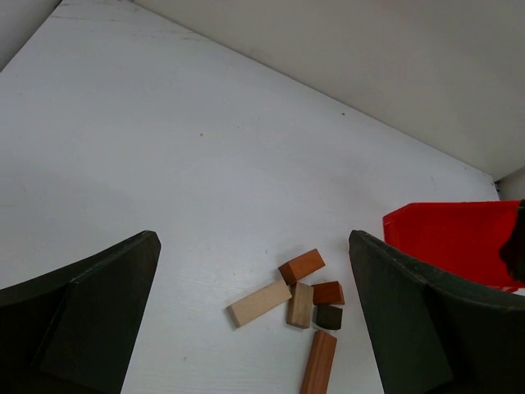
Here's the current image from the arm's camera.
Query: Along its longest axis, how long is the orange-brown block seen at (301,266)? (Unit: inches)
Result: roughly 2.5 in
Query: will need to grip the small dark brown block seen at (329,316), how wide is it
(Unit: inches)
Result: roughly 1.6 in
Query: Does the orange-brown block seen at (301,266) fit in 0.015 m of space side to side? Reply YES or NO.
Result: NO
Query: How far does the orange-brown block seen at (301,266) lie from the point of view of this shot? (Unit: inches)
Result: roughly 18.2 in
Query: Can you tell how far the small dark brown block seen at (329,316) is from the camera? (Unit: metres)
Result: roughly 0.458 m
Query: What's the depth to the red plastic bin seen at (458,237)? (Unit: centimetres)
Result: roughly 42.3 cm
